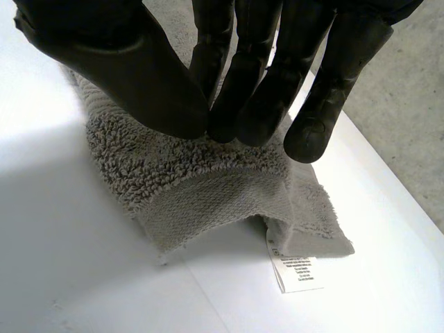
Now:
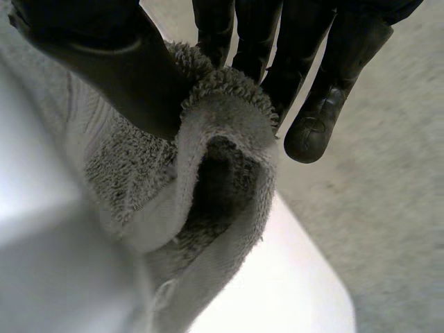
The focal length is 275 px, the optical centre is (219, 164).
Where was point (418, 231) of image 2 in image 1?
out of view
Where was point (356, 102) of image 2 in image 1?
out of view
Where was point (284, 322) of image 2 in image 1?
[413, 283]
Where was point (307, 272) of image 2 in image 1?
[422, 234]
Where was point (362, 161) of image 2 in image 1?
out of view
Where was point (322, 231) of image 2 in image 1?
[431, 191]
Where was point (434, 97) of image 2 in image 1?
out of view
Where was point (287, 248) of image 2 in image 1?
[397, 206]
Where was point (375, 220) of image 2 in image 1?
out of view
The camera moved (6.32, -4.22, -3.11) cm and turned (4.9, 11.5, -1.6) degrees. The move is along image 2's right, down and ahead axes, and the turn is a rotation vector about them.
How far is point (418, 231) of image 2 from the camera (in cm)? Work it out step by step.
Same point in image 1: out of view, so can't triangulate
Depth by eye: about 54.4 cm
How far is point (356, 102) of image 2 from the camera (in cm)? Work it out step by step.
Same point in image 1: out of view, so can't triangulate
Depth by eye: about 55.0 cm
